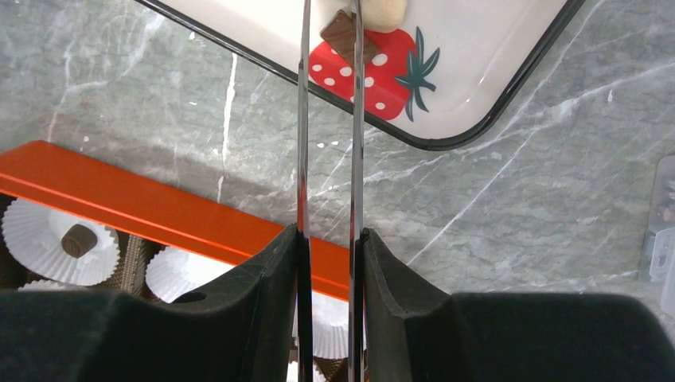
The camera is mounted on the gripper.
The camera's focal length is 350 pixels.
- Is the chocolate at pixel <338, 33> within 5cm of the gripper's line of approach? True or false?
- true
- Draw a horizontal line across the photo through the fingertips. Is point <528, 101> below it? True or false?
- False.
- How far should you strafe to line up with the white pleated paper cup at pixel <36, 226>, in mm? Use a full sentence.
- The left-right offset of the white pleated paper cup at pixel <36, 226> with respect to the end effector is 236mm left.
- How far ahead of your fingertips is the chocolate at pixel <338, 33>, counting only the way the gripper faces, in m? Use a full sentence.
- Looking down the gripper's axis, the fingertips are behind the chocolate at pixel <338, 33> by 0.132m.
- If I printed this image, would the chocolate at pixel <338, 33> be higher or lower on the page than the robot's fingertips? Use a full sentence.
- In the image, the chocolate at pixel <338, 33> appears higher than the robot's fingertips.
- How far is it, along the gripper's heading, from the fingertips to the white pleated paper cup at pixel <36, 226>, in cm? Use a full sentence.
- The approach depth from the fingertips to the white pleated paper cup at pixel <36, 226> is about 6.8cm.
